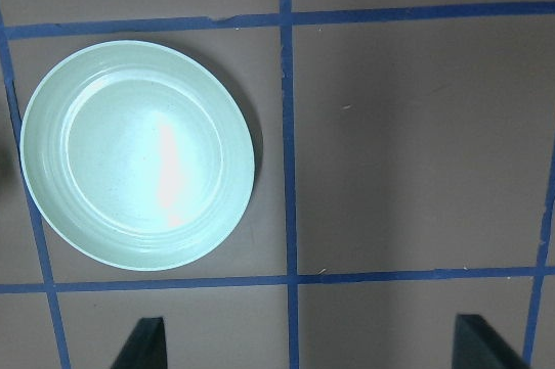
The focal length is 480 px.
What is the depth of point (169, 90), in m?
0.404
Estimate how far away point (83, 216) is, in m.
0.437
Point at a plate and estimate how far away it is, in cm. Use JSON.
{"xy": [137, 159], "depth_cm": 42.6}
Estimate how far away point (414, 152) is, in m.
0.427
